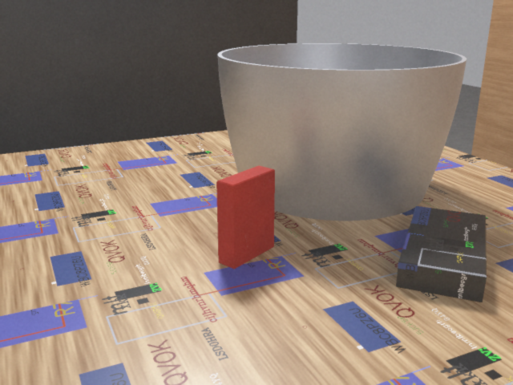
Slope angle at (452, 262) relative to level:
0 degrees
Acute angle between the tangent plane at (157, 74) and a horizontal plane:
90 degrees
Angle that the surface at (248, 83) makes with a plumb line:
3 degrees
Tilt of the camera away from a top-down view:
70 degrees
